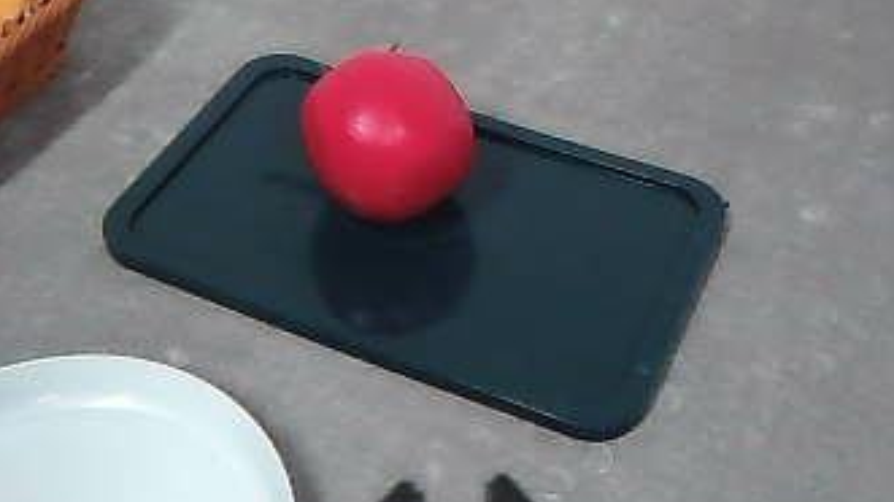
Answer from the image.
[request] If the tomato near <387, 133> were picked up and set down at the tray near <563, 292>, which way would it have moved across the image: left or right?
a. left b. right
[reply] b
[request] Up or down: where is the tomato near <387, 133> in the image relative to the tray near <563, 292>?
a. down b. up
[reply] b
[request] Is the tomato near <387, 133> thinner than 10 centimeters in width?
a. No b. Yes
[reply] b
